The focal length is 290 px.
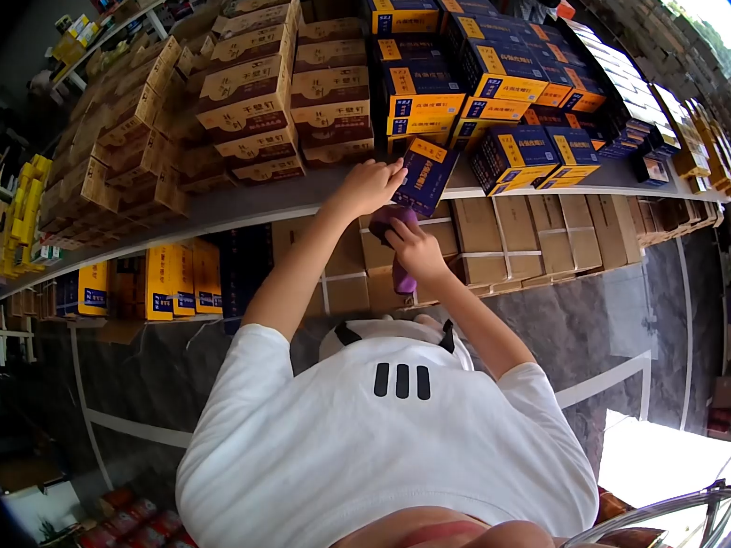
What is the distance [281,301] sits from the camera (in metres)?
0.390

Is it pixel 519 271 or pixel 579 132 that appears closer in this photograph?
pixel 579 132

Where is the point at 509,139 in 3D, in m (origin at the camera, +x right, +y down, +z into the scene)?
(0.254, -0.242, 0.429)

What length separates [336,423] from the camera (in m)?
0.243

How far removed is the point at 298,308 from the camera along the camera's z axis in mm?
404

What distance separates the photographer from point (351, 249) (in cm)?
83.1

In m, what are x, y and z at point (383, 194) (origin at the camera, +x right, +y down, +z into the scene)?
(0.027, -0.119, 0.422)

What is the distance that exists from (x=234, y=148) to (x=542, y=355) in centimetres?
193.1

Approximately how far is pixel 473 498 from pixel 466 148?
1.964ft

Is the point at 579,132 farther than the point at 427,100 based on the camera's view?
Yes

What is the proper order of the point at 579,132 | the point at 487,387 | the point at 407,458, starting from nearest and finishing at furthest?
the point at 407,458
the point at 487,387
the point at 579,132

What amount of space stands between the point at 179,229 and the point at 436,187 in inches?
24.37

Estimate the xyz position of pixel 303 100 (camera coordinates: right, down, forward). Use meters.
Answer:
(-0.104, -0.282, 0.402)

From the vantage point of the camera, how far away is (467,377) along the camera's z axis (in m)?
0.307

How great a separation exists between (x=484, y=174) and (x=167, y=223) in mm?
742

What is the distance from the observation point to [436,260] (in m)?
0.465

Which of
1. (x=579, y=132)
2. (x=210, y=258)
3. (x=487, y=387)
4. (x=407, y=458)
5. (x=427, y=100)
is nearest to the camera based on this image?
(x=407, y=458)

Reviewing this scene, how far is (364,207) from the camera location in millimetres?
412

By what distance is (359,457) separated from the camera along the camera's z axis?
0.204 metres

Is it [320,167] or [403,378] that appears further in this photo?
[320,167]

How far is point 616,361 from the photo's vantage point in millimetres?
1467

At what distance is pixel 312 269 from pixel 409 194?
8.64 inches

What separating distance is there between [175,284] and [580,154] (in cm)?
144.5
